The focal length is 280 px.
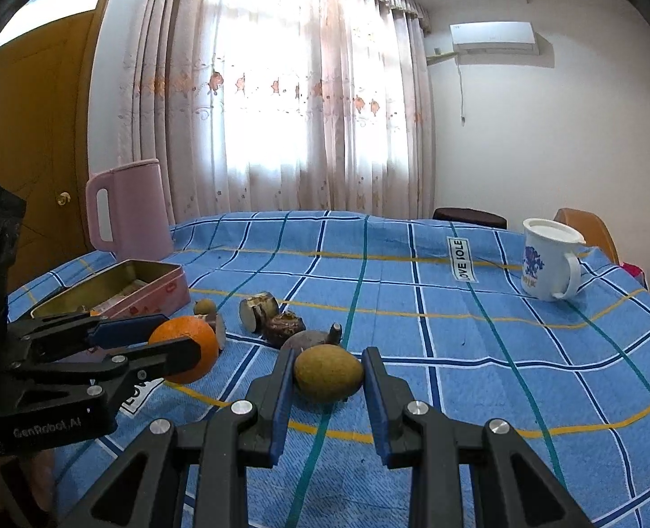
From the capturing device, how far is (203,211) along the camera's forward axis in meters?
1.152

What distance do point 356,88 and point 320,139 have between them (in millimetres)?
552

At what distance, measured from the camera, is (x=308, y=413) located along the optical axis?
16.6 centimetres

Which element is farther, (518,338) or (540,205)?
(540,205)

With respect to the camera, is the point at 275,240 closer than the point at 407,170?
Yes

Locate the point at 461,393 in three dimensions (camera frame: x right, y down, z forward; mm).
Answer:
(100, 93, 166)

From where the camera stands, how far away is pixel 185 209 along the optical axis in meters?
1.096

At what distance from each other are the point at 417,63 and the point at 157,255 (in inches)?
101.20

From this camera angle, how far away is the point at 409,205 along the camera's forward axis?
219.1 cm

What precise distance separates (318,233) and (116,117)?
3.327ft

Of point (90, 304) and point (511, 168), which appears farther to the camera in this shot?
point (511, 168)

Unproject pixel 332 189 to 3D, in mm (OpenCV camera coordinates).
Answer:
(45, -448, 1606)

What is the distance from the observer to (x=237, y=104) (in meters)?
1.118

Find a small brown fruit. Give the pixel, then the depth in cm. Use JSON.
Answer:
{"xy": [327, 374], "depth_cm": 9.9}

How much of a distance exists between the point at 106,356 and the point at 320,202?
1.518 m

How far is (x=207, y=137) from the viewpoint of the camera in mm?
1078

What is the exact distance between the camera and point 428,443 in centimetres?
5.8

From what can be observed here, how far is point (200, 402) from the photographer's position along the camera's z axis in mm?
170
